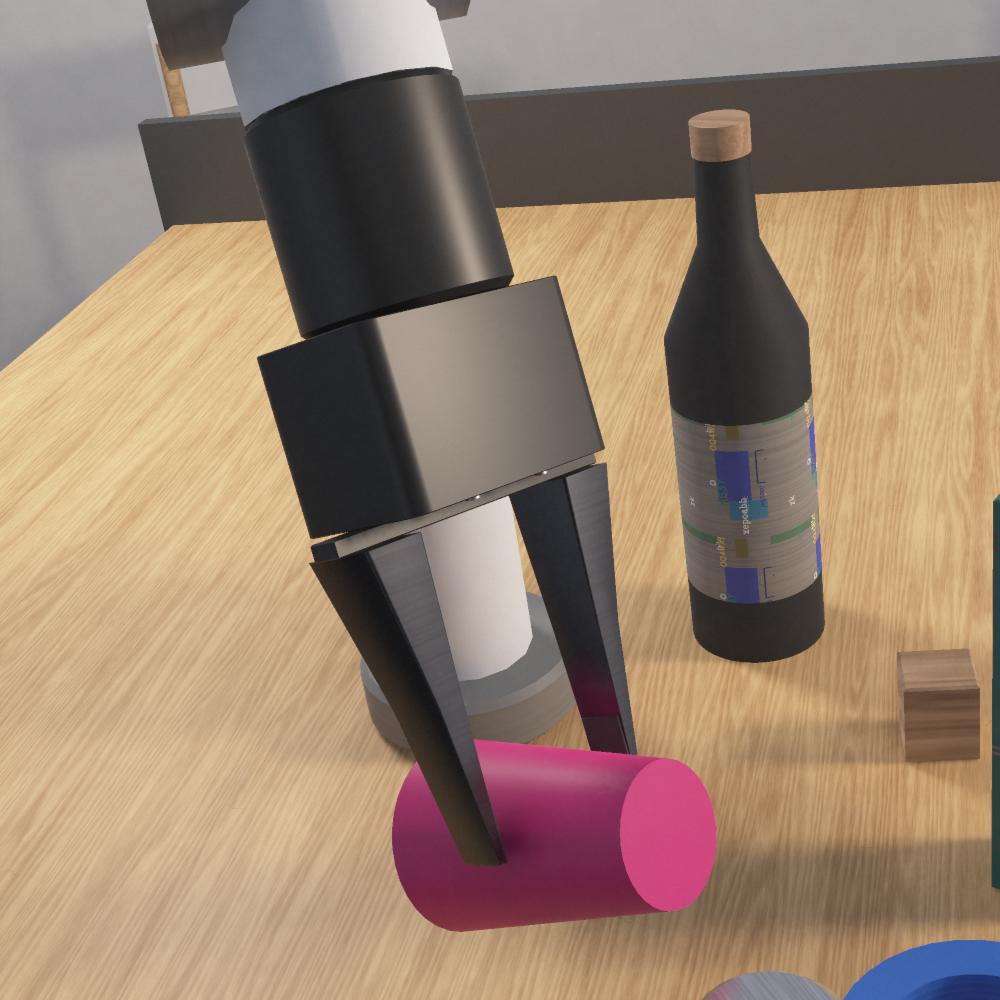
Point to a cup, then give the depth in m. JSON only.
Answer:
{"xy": [560, 840], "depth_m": 0.523}

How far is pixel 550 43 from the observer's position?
3.265 meters

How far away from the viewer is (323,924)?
0.773 meters

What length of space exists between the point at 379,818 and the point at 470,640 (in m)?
0.104

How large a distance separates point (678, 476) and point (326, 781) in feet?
0.831

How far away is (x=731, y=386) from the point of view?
827mm

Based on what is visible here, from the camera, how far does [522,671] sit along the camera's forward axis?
0.873 meters

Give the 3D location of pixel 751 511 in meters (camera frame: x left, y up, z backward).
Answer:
(-0.134, -0.006, -0.861)

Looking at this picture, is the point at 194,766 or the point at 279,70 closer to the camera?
the point at 279,70

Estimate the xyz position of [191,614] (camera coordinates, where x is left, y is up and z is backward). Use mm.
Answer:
(199, -74, -1043)

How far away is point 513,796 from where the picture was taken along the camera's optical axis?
542mm

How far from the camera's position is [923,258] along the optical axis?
1.390 metres

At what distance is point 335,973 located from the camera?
0.743 meters

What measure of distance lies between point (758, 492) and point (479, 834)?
14.82 inches

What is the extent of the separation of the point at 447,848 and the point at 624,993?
0.196 meters

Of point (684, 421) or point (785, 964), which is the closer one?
point (785, 964)

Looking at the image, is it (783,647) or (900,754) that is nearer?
(900,754)

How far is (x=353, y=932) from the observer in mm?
765
